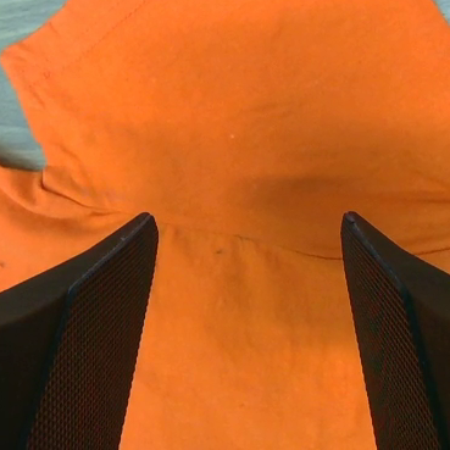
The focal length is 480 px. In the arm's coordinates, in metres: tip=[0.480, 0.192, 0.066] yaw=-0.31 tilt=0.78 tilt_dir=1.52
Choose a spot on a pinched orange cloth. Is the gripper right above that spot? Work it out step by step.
Pinched orange cloth: at (257, 77)
Spot straight below the gripper: (279, 194)
Error right in the picture: about -0.008 m
Error up in the picture: about 0.047 m
Picture right, in the arm's axes = (cos(yaw), sin(yaw)) = (cos(-0.31), sin(-0.31)) = (0.952, -0.305)
Picture up, in the arm's axes = (-sin(yaw), cos(yaw)) = (0.305, 0.952)
Move = error right * picture right + error up * picture up = -0.008 * (0.952, -0.305) + 0.047 * (0.305, 0.952) = (0.007, 0.047) m
Goal = tip + move = (0.480, 0.192) + (0.007, 0.047) = (0.487, 0.239) m
Distance to move = sqrt(0.007^2 + 0.047^2) = 0.048 m
Lined up (within 0.02 m)? 0.048 >= 0.02, so no
